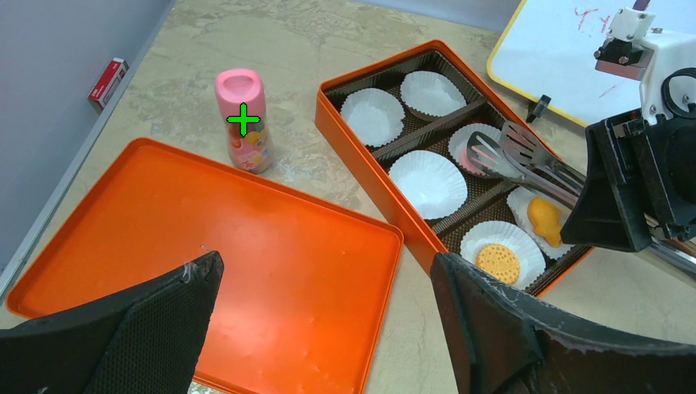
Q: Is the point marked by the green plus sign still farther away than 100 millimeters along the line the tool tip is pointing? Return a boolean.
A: True
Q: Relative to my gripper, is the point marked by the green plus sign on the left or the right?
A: Left
